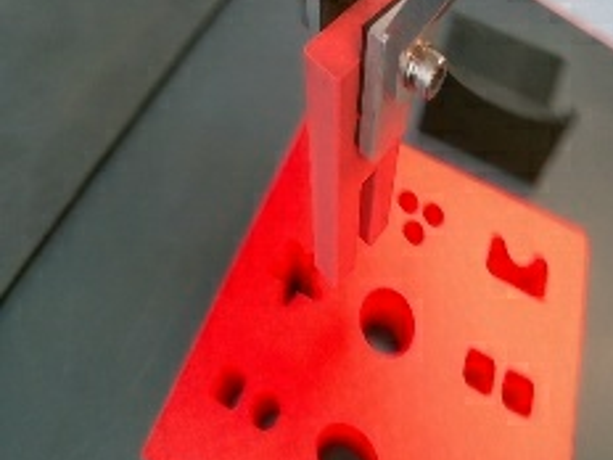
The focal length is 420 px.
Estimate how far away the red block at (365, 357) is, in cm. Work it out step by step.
Actual size ≈ 22.8 cm
Opposite edges: (223, 289), (571, 455)
Size in the image = sqrt((571 - 223)^2 + (455 - 289)^2) = 386 px
Depth = focal length * actual size / size in the image = 420 * 22.8 / 386 = 24.8 cm
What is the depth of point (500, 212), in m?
0.31
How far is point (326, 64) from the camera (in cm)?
11.8
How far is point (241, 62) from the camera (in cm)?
43.8
